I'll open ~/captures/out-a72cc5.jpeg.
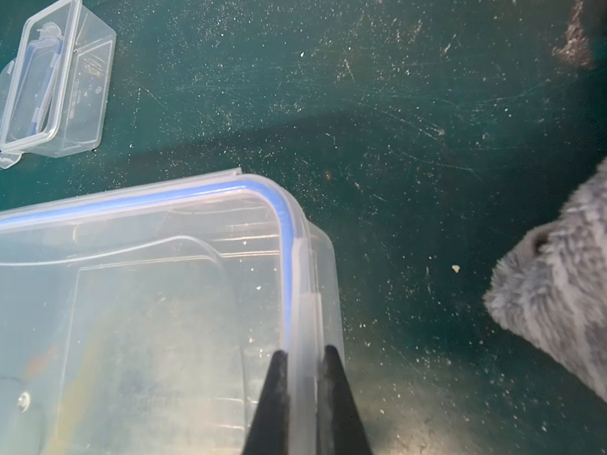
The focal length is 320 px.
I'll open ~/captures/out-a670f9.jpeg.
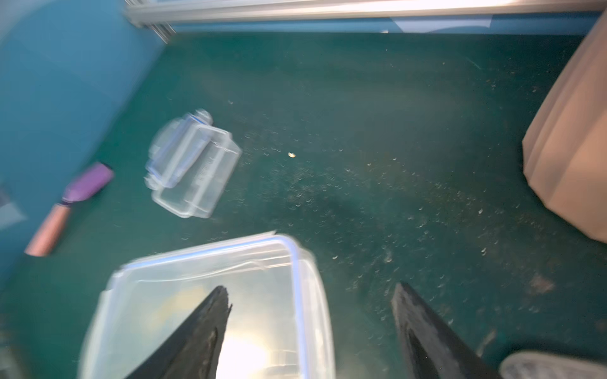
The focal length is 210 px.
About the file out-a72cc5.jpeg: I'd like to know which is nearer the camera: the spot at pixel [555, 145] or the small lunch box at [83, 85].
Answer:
spot at pixel [555, 145]
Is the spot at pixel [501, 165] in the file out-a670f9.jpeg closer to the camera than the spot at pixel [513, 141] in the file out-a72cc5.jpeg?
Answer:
nope
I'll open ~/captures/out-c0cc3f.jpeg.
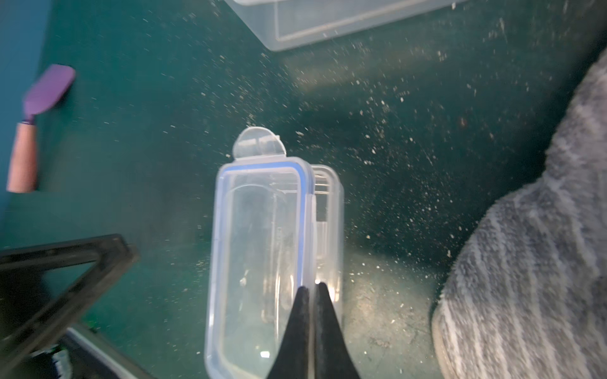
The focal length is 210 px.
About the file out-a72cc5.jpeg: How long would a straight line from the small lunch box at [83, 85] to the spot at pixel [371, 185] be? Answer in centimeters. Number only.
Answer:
27.6
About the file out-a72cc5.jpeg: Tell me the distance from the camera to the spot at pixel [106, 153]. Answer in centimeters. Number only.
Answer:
28.3
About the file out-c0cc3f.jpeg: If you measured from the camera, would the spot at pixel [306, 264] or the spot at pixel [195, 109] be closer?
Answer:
spot at pixel [306, 264]
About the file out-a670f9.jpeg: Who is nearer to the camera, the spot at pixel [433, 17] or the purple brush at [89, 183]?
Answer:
spot at pixel [433, 17]
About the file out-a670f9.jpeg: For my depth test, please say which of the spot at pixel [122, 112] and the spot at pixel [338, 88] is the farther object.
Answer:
spot at pixel [122, 112]
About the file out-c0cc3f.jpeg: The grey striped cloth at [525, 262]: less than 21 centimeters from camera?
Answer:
yep
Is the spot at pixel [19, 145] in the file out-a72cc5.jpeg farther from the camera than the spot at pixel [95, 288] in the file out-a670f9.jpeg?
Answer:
nope
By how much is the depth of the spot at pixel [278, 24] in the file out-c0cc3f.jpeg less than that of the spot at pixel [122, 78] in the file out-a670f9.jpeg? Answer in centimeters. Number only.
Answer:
34.4
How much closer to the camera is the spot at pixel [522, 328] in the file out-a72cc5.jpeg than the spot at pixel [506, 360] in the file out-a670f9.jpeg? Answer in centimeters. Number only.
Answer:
5.5
